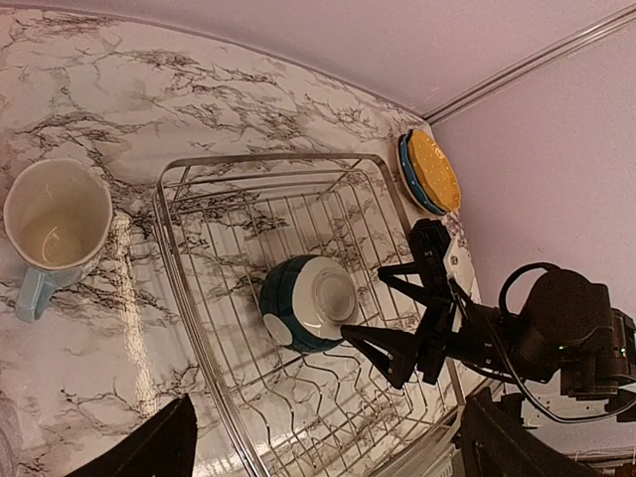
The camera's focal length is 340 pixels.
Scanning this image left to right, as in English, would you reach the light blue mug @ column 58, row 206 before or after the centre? before
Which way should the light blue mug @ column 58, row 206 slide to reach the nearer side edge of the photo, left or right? left
